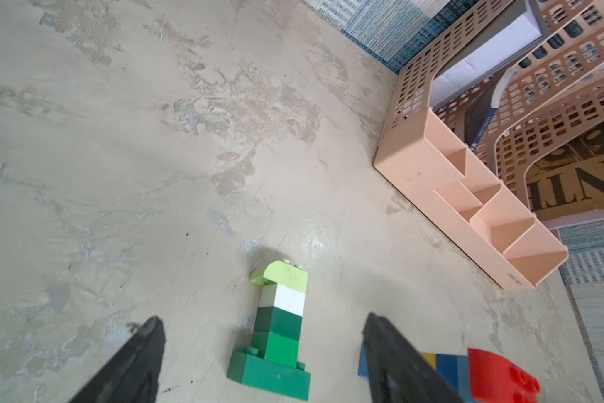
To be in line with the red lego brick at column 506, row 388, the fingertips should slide 6.6 in to the right.
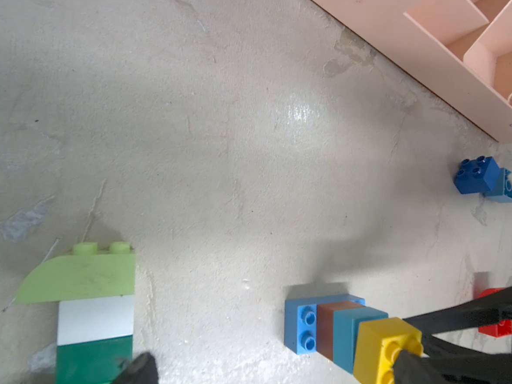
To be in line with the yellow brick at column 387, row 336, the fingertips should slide 2.1 in to the right.
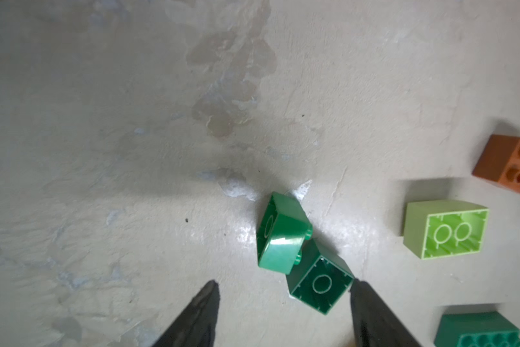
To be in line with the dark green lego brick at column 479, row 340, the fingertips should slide 6.3 in to the right.
